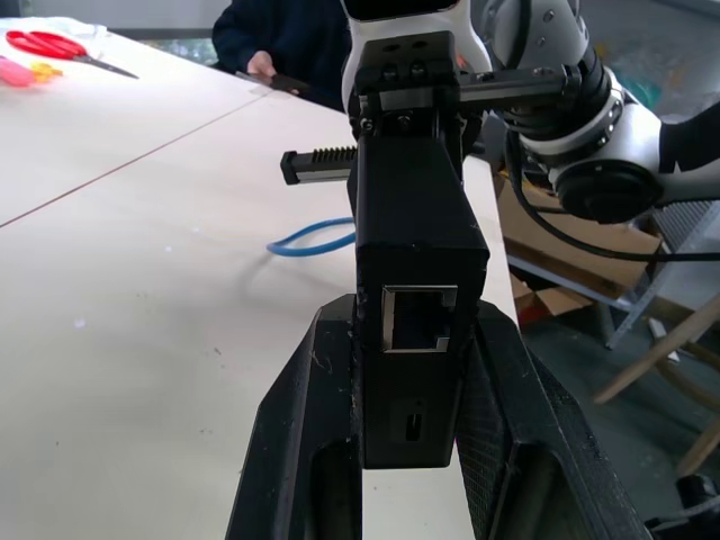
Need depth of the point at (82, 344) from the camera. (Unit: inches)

9.0 inches

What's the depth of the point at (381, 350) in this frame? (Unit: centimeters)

7.6 centimeters

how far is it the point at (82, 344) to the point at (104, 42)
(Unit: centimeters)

60.6 centimeters

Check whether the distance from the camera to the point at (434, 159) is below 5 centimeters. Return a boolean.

false

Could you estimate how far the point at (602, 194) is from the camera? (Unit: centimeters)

28.0 centimeters

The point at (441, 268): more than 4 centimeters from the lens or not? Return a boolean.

true

